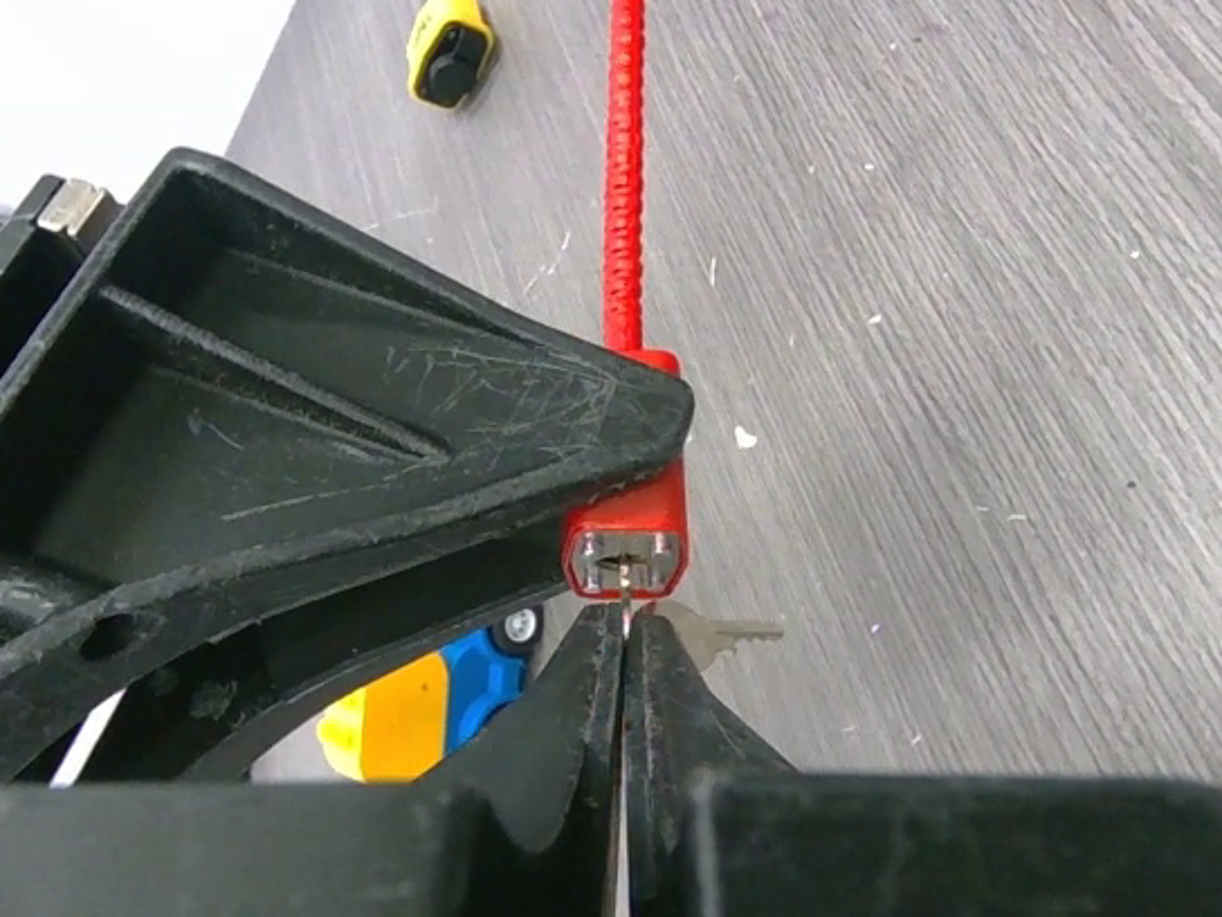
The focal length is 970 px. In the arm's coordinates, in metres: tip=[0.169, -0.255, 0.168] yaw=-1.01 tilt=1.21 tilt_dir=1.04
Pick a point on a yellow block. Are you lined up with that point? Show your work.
Yellow block: at (385, 722)
Going straight down, the gripper lands at: (1094, 622)
Error right in the picture ≈ -0.251 m
Error up in the picture ≈ -0.041 m
Picture right, in the arm's axes = (cos(yaw), sin(yaw)) = (cos(-1.01), sin(-1.01)) = (0.532, -0.847)
Picture up, in the arm's axes = (-sin(yaw), cos(yaw)) = (0.847, 0.532)
Move = error right × picture right + error up × picture up = -0.251 × (0.532, -0.847) + (-0.041) × (0.847, 0.532) = (-0.168, 0.191) m
Target = tip + move = (0.169, -0.255) + (-0.168, 0.191) = (0.001, -0.064) m
Length of the move = √((-0.168)² + 0.191²) = 0.254 m
Lined up (within 0.02 m)? 0.254 ≥ 0.02, so no
